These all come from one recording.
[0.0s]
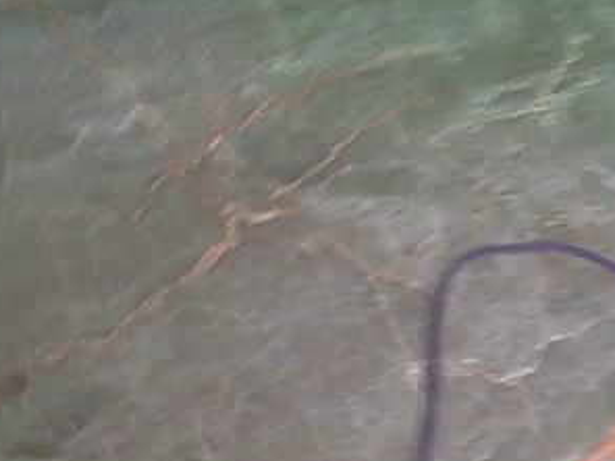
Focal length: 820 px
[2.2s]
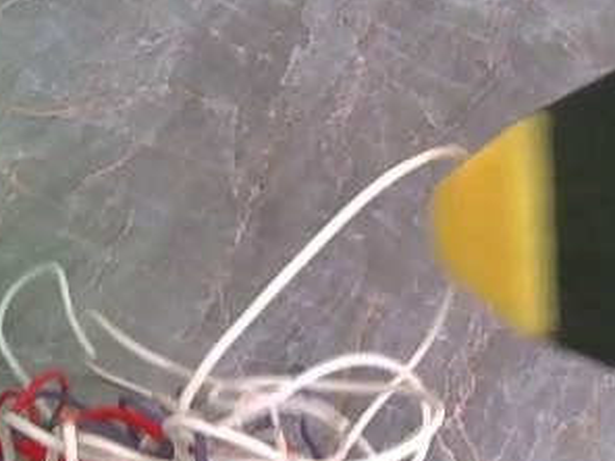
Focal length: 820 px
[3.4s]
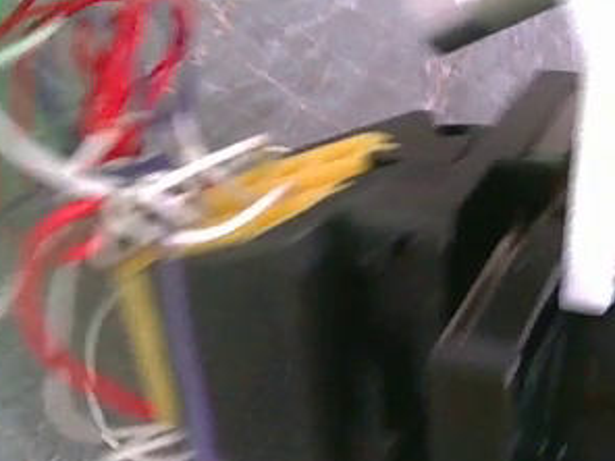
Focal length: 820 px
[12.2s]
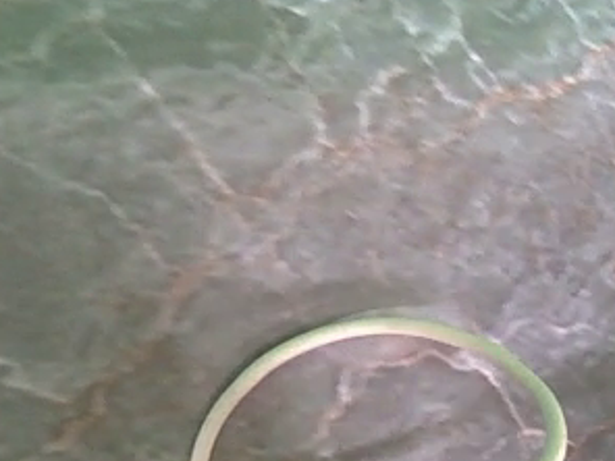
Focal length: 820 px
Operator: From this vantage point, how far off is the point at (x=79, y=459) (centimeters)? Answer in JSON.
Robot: {"answer_cm": 8}
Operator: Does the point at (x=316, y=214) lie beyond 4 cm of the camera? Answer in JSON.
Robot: {"answer": true}
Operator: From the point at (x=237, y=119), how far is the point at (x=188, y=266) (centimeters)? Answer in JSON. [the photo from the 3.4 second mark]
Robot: {"answer_cm": 11}
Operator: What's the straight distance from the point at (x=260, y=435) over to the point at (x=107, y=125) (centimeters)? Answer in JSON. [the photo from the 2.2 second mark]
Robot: {"answer_cm": 11}
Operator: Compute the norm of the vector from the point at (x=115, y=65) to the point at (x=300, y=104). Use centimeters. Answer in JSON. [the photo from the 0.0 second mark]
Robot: {"answer_cm": 4}
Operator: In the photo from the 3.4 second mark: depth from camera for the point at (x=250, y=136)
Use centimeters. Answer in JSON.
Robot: {"answer_cm": 23}
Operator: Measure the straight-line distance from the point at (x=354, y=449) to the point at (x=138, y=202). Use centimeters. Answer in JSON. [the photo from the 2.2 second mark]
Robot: {"answer_cm": 10}
